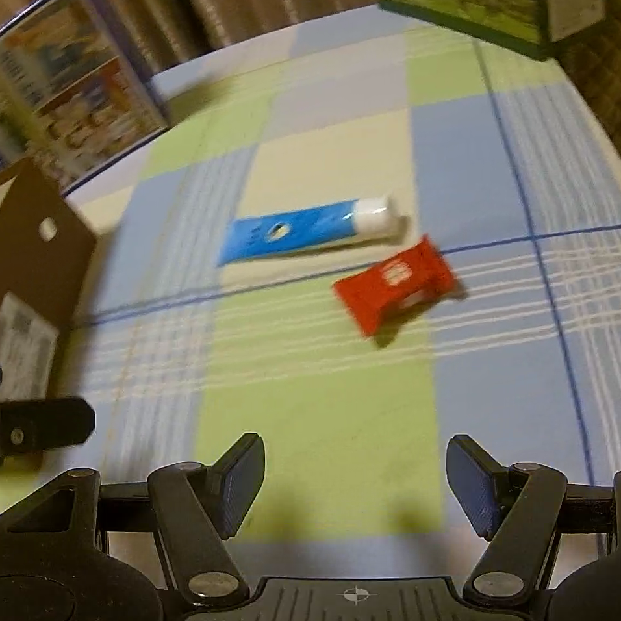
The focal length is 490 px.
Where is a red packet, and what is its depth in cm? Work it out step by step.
Position in the image: (397, 291)
Endpoints: (348, 313), (445, 262)
Span in the image = √((445 - 348)² + (313 - 262)²) = 110 px
Real span ≈ 6.6 cm
Depth = focal length × real span / span in the image = 490 × 6.6 / 110 = 29.4 cm
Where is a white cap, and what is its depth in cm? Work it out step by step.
Position in the image: (374, 217)
Endpoints: (352, 219), (398, 216)
Span in the image = √((398 - 352)² + (219 - 216)²) = 46 px
Real span ≈ 3.0 cm
Depth = focal length × real span / span in the image = 490 × 3.0 / 46 = 32.0 cm
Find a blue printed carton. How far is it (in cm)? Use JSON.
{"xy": [45, 87], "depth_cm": 39.6}
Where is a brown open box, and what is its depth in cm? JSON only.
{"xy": [26, 269], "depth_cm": 32.8}
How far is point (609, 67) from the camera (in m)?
0.530
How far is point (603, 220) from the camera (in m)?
0.292
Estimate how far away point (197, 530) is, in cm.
7.0
